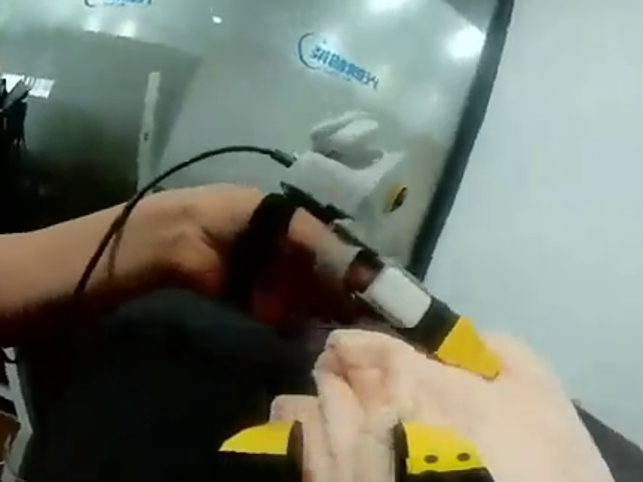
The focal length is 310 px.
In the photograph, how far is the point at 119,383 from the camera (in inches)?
6.21

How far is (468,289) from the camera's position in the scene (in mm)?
740

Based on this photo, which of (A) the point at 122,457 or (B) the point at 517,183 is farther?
(B) the point at 517,183

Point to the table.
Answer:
[132, 370]

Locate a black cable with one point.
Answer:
(126,212)

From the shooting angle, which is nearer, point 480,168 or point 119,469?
point 119,469

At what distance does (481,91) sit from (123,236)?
106.4 centimetres

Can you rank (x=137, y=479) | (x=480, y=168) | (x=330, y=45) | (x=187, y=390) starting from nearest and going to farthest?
1. (x=137, y=479)
2. (x=187, y=390)
3. (x=330, y=45)
4. (x=480, y=168)

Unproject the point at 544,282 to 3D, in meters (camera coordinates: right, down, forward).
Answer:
(0.474, 0.077, 0.544)

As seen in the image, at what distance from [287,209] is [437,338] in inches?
4.36

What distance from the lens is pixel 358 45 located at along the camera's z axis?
0.735 meters

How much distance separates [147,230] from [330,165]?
12.1 cm

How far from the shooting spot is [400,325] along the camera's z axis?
148 mm

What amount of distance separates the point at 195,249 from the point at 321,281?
0.259 ft

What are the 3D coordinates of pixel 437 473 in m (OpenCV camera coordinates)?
(0.030, 0.062, 0.062)

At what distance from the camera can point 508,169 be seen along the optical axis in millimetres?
723

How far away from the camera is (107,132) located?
61.1 cm

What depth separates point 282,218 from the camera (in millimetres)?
182

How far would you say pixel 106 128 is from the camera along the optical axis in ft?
1.991
